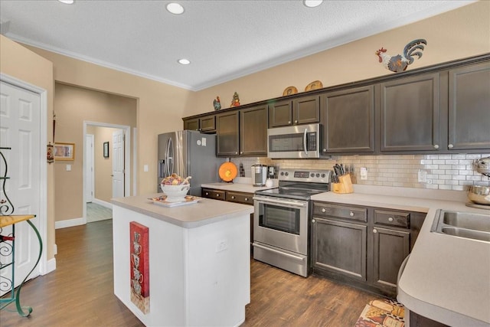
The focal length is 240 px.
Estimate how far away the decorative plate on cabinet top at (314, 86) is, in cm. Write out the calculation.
Edges: (304, 89), (323, 84)
Real size ~ 25.8 cm
Size in the image = sqrt((323 - 304)**2 + (89 - 84)**2) = 20 px
Depth = focal length * real size / size in the image = 240 * 25.8 / 20 = 309.6 cm
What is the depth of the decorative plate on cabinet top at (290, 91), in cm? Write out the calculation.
Edges: (282, 93), (297, 90)
Real size ~ 23.2 cm
Size in the image = sqrt((297 - 282)**2 + (93 - 90)**2) = 15 px
Depth = focal length * real size / size in the image = 240 * 23.2 / 15 = 371.2 cm
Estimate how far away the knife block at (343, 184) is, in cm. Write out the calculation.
Edges: (331, 184), (353, 184)
Real size ~ 24.9 cm
Size in the image = 353 - 331 = 22 px
Depth = focal length * real size / size in the image = 240 * 24.9 / 22 = 271.6 cm
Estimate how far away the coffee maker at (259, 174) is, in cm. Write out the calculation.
Edges: (259, 164), (259, 186)
Real size ~ 34.3 cm
Size in the image = 186 - 164 = 22 px
Depth = focal length * real size / size in the image = 240 * 34.3 / 22 = 374.2 cm
